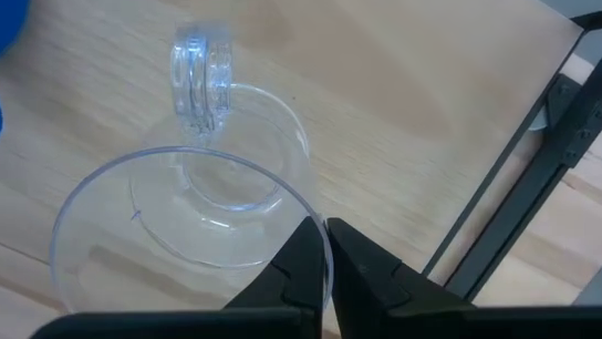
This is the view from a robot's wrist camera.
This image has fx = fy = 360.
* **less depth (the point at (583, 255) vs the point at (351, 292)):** The point at (351, 292)
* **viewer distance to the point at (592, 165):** 0.341 m
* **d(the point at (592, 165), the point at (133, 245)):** 0.399 m
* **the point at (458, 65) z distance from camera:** 0.174 m
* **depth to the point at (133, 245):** 0.183 m
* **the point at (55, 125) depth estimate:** 0.174 m
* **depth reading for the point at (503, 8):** 0.168 m
